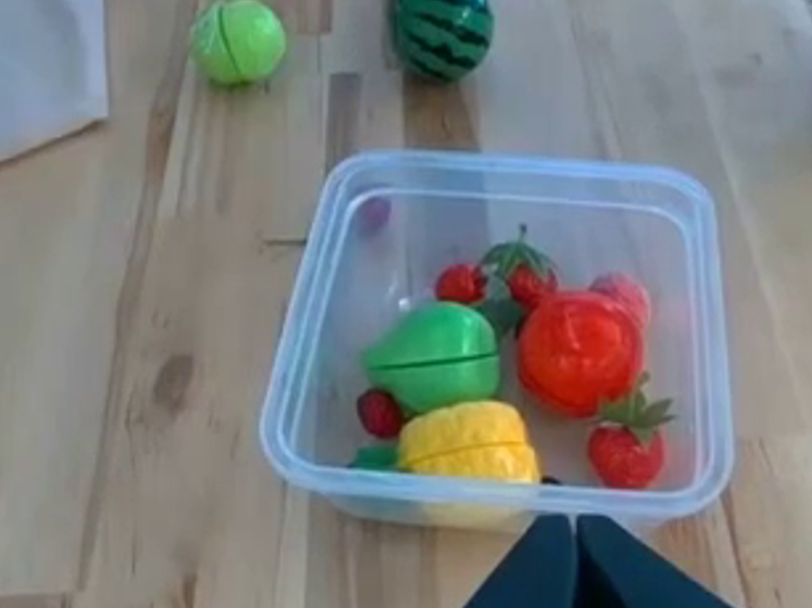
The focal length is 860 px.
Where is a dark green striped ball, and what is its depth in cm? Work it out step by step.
Position in the image: (440, 22)
Opposite edges: (397, 0), (487, 45)
Size in the image = √((487 − 397)² + (45 − 0)²) = 101 px
Actual size ≈ 5.6 cm
Depth = focal length × actual size ÷ size in the image = 860 × 5.6 ÷ 101 = 47.7 cm
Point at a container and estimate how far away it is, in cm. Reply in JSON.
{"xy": [416, 207], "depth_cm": 39.7}
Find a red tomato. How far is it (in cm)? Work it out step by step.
Position in the image: (580, 337)
Opposite edges: (580, 292), (580, 416)
Size in the image = 416 − 292 = 124 px
Actual size ≈ 5.3 cm
Depth = focal length × actual size ÷ size in the image = 860 × 5.3 ÷ 124 = 36.8 cm
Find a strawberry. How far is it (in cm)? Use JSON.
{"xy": [628, 445], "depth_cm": 35.7}
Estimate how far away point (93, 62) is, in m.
0.509
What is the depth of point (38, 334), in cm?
41.2
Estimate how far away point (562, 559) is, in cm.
9.0
